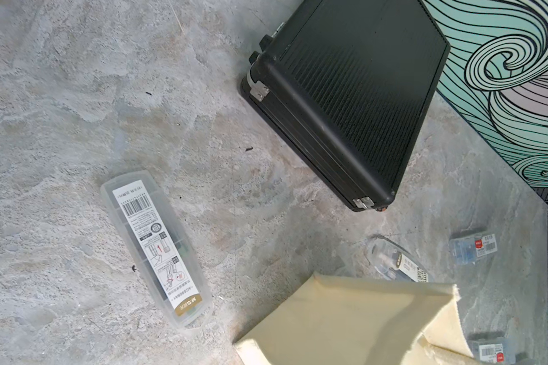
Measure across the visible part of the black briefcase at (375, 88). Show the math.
True size ≈ 20.4 cm
Edge pixels: (296, 9), (418, 132)
Apparent size = √((418 - 296)² + (132 - 9)²) = 173 px
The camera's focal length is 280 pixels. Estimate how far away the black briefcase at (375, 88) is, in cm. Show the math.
Distance from the camera = focal length · true size / apparent size = 280 · 20.4 / 173 = 33.0 cm
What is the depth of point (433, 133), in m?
0.505
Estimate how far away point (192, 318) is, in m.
0.245
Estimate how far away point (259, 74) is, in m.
0.276
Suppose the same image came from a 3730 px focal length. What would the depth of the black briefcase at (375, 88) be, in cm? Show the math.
Distance from the camera = focal length · true size / apparent size = 3730 · 20.4 / 173 = 439.8 cm
